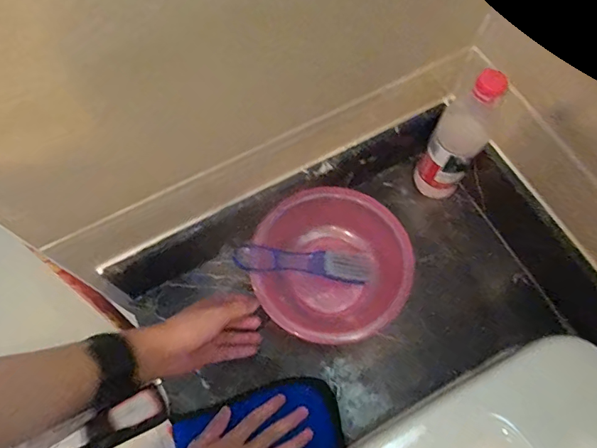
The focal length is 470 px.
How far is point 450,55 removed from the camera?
0.55 metres

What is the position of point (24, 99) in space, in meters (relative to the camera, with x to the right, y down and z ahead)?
(-0.186, -0.084, 0.316)

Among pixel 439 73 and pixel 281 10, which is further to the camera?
pixel 439 73

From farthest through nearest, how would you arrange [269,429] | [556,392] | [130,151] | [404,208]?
[404,208], [269,429], [556,392], [130,151]

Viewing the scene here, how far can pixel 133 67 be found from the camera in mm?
334

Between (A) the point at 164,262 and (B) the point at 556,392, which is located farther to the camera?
(A) the point at 164,262

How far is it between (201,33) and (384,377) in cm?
45.5

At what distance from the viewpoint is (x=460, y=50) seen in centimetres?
55.2

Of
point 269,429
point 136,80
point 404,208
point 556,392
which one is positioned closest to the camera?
point 136,80

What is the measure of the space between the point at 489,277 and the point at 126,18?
0.56 meters

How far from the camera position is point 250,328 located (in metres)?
0.57

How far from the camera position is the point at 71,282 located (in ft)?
1.90

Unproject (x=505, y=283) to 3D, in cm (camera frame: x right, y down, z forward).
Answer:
(28.8, 8.2, 64.7)

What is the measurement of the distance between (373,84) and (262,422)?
1.366 ft

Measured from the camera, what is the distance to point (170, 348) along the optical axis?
0.45m

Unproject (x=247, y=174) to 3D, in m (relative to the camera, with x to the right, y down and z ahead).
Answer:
(-0.059, -0.057, 0.539)

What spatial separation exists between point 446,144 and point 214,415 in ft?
1.43

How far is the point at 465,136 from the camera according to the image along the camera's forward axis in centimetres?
57.1

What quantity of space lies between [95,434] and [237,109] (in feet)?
1.00

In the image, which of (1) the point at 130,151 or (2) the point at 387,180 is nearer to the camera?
(1) the point at 130,151

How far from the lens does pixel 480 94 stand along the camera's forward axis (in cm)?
49.7

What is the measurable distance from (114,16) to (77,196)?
195mm

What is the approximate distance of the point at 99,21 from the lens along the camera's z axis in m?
0.30
